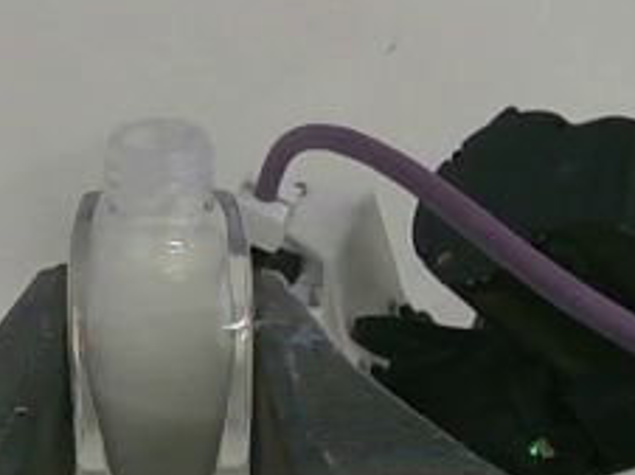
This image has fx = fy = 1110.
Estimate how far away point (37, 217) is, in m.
0.50
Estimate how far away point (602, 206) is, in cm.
26.9
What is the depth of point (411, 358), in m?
0.38
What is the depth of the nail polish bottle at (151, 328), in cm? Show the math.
Real size: about 1.9 cm
Opposite edges: (71, 328), (248, 328)
Size in the image = 248 - 71 = 177 px
Depth = focal length * real size / size in the image = 1110 * 1.9 / 177 = 11.9 cm
